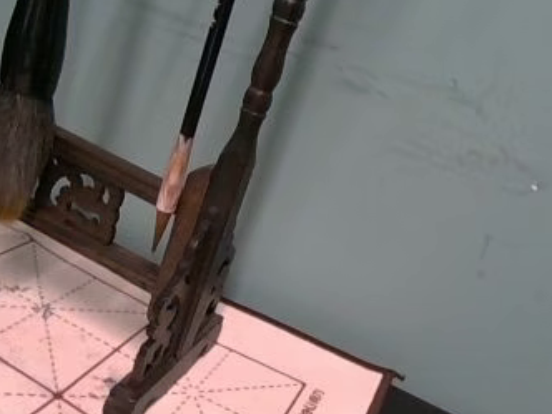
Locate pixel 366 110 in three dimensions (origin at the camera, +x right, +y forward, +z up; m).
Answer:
(0.053, 0.386, 0.056)

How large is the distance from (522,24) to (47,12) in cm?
23.5

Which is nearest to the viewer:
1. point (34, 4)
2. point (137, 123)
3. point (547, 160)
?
point (34, 4)

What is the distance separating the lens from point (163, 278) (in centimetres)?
32.0

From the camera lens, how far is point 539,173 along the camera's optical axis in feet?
1.19

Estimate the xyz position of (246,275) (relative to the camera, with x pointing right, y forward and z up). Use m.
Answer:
(-0.019, 0.440, -0.046)

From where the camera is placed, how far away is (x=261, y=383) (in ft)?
1.21

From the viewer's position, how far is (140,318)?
1.281 ft

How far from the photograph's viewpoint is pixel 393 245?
0.40 m

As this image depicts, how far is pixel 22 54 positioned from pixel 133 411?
16.7 cm

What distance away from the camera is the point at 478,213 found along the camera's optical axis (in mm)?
379

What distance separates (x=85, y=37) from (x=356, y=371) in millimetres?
274

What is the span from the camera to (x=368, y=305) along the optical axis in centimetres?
41.7

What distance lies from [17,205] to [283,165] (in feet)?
0.52

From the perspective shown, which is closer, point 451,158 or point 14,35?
point 14,35

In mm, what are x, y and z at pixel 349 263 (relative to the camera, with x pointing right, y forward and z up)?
(47, 414, -36)

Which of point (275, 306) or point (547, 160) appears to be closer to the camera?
point (547, 160)

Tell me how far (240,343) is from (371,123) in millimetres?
153

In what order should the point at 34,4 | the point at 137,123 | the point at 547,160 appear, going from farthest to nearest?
the point at 137,123, the point at 547,160, the point at 34,4

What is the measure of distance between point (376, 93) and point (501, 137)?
0.245 feet

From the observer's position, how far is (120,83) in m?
0.43

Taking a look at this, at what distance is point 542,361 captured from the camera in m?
0.39

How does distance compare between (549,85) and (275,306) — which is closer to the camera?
(549,85)
